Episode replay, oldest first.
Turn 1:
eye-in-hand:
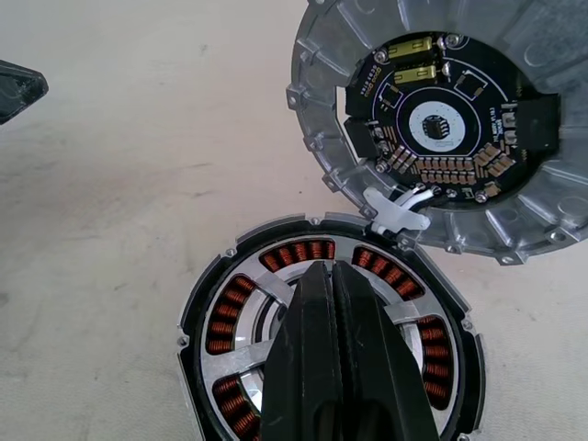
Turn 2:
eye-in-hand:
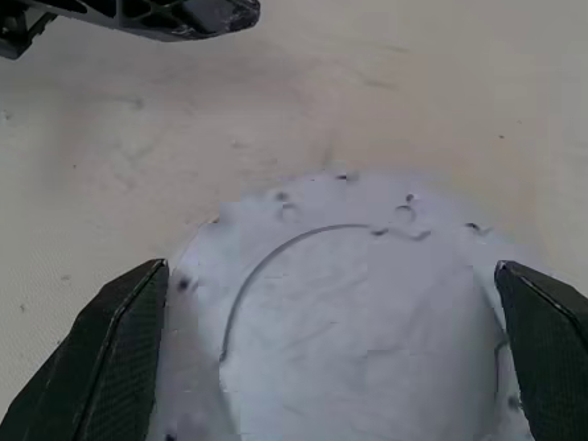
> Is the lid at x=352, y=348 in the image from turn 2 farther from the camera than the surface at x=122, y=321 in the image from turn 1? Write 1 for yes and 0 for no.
0
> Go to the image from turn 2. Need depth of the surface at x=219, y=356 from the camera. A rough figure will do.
about 10cm
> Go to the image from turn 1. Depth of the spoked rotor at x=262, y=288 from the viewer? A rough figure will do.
about 12cm
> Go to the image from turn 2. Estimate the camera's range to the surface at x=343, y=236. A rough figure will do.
about 11cm
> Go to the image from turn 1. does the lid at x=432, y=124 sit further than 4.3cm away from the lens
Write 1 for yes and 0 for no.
1
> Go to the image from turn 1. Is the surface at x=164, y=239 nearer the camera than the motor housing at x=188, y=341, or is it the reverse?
the motor housing at x=188, y=341
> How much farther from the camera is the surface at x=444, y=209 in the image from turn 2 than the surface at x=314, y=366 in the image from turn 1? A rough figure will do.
5cm
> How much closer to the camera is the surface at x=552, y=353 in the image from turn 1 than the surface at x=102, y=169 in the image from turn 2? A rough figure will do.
4cm
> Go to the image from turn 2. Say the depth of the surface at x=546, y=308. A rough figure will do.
about 9cm
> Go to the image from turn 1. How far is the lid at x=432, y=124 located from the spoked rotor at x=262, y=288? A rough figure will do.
about 7cm
